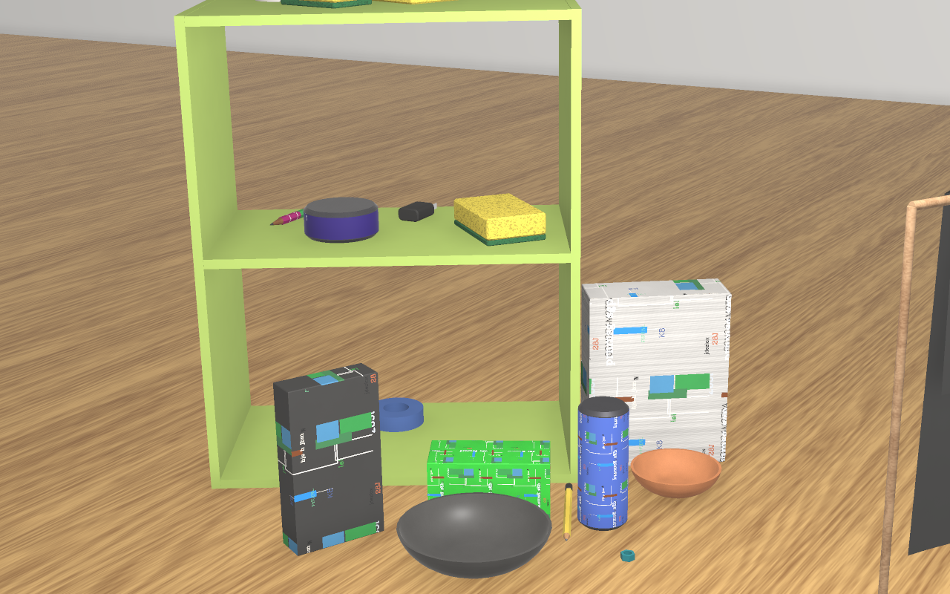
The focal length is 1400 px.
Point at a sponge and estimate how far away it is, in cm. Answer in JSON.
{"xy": [499, 219], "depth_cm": 154.0}
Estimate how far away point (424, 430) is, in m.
1.717
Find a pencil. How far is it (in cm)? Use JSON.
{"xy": [289, 217], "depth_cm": 165.9}
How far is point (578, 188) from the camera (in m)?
1.488
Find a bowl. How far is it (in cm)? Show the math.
Location: (474, 534)
Edge pixels: (398, 535), (549, 535)
Apparent size = 549 − 398 = 151 px
Actual size ≈ 15.2 cm
Depth = focal length × actual size ÷ apparent size = 1400 × 15.2 ÷ 151 = 140.9 cm
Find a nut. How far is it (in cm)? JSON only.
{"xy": [627, 555], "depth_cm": 140.5}
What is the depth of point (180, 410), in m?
1.824
